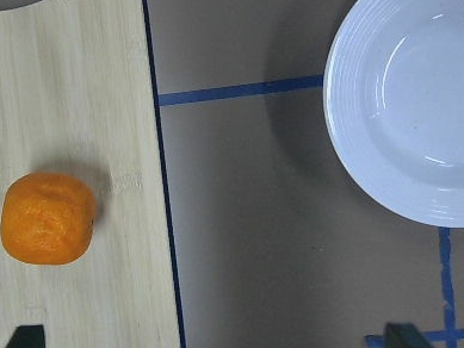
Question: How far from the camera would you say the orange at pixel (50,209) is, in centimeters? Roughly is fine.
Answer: about 42 centimeters

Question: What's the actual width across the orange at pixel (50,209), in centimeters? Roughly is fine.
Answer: about 7 centimeters

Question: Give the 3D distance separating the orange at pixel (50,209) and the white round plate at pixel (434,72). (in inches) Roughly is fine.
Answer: about 13 inches

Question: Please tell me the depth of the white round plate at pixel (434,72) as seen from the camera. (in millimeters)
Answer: about 464 millimeters

